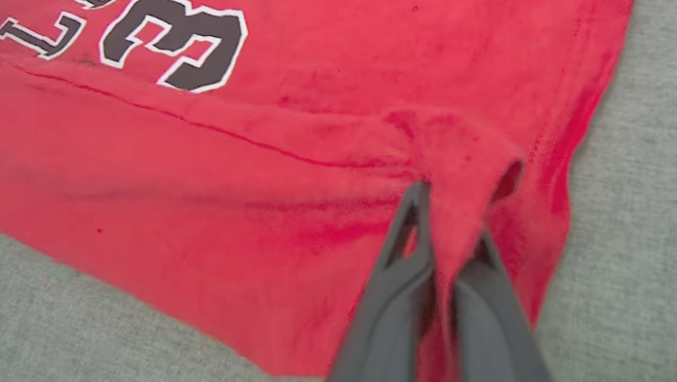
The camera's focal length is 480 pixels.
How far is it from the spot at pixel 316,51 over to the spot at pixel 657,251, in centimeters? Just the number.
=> 14.4
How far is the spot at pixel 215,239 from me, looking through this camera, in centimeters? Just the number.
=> 16.9
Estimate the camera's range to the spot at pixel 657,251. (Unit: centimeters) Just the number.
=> 12.3
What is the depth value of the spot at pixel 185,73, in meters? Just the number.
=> 0.210
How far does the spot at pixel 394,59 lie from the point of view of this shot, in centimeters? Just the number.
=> 18.0
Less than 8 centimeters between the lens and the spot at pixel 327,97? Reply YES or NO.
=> NO
